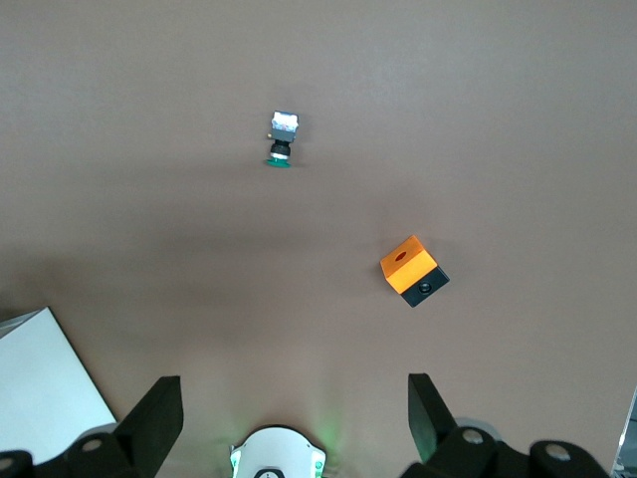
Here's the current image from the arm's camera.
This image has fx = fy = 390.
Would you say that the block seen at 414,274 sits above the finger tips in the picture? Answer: Yes.
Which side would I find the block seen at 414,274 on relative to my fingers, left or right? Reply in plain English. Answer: The lateral correction needed for the block seen at 414,274 is to the right.
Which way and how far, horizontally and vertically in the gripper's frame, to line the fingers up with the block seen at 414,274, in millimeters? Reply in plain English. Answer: In the gripper frame, pointing the fingers straight at the block seen at 414,274 calls for a shift of 151 mm to the right and 36 mm down.
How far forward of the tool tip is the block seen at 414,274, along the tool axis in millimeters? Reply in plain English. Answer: The block seen at 414,274 lies ahead of the gripper tips, along the gripper axis, by 396 mm.
